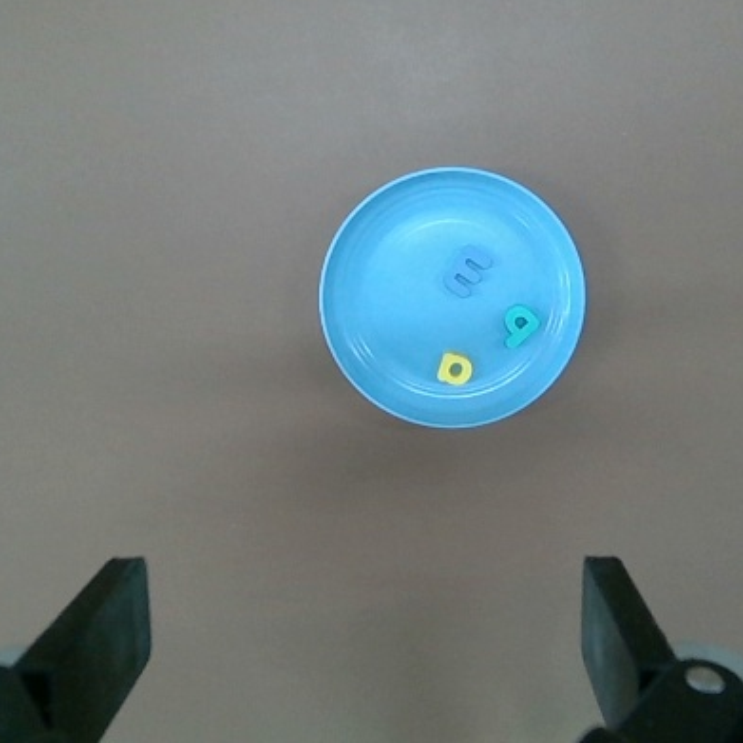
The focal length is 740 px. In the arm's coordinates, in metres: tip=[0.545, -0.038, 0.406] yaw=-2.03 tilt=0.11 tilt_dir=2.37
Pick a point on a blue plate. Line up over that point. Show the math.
Blue plate: pixel (453, 285)
Going straight down, the gripper lands at: (418, 276)
Offset right in the image ≈ 0.026 m
Offset up in the image ≈ -0.007 m
Image right, in the arm's axes = (cos(yaw), sin(yaw)) = (cos(-2.03), sin(-2.03)) = (-0.443, -0.896)
Image up, in the arm's axes = (-sin(yaw), cos(yaw)) = (0.896, -0.443)
Move = offset right × image right + offset up × image up = 0.026 × (-0.443, -0.896) + (-0.007) × (0.896, -0.443) = (-0.018, -0.020) m
Target = tip + move = (0.545, -0.038) + (-0.018, -0.020) = (0.527, -0.058) m
Distance to move = √((-0.018)² + (-0.020)²) = 0.027 m
Lined up before moving (within 0.02 m)? 0.027 ≥ 0.02, so no
